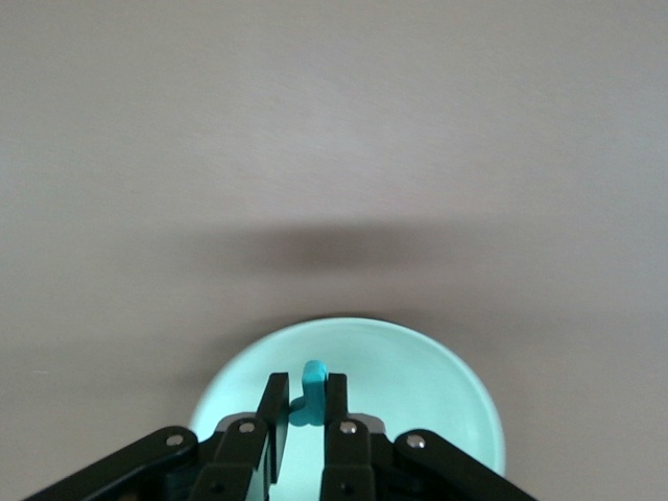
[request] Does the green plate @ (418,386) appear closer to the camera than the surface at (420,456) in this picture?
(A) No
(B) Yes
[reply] A
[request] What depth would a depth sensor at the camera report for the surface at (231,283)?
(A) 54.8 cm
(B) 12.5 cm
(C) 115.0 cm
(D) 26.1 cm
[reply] D
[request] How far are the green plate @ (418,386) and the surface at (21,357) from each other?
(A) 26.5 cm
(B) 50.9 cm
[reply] A
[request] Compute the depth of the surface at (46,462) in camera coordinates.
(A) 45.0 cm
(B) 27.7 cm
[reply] B
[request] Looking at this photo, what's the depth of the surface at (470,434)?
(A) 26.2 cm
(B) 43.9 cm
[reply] A
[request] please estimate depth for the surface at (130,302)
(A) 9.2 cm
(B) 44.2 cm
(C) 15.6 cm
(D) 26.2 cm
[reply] D
